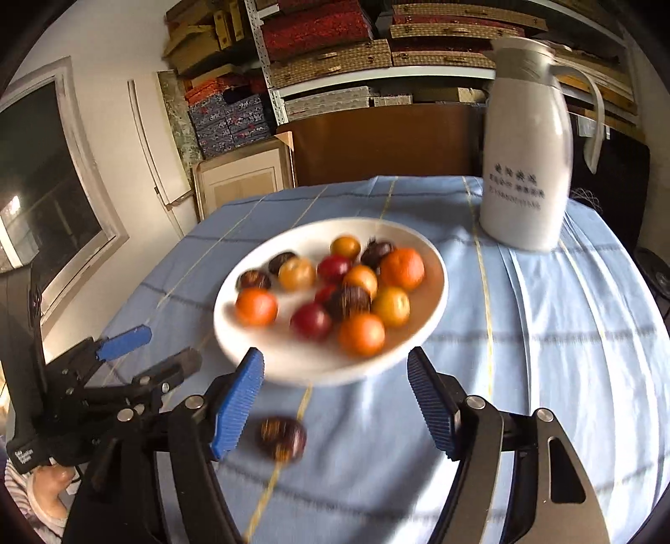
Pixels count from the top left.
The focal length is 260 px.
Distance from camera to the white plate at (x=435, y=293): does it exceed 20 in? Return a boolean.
False
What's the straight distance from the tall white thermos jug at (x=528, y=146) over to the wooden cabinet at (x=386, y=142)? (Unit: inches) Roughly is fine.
34 in.
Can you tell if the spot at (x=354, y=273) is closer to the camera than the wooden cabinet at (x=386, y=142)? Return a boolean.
True
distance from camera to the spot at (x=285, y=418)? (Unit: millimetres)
179 mm.
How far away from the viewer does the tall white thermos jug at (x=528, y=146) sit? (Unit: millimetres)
211 mm.
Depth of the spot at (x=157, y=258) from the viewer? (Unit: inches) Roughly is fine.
46 in.
